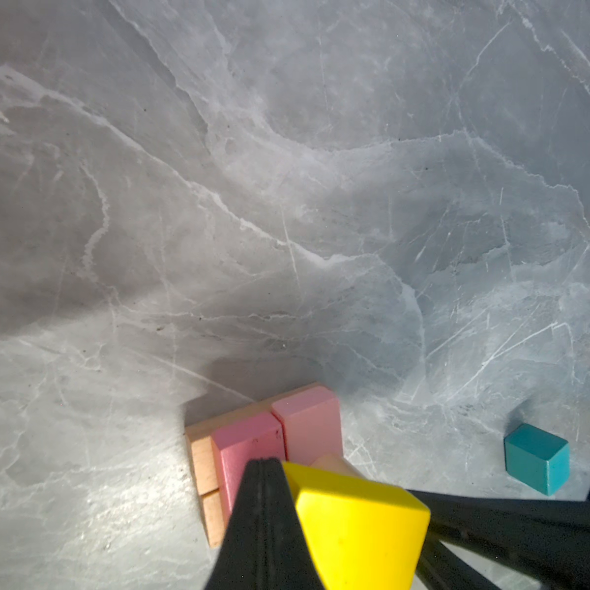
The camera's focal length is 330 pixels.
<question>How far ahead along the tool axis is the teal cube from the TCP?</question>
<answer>Looking down the gripper's axis, the fingertips are behind the teal cube by 10.3cm.</answer>
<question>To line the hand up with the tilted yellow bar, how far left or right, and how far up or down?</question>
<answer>Centering the claw on the tilted yellow bar means moving it 3.0cm right and 2.3cm down.</answer>
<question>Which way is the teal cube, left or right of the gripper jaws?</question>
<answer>In the photo, the teal cube is found to the right of the gripper.</answer>
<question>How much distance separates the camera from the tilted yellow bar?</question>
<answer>Along the camera's viewing axis, the tilted yellow bar is 10.6cm out.</answer>
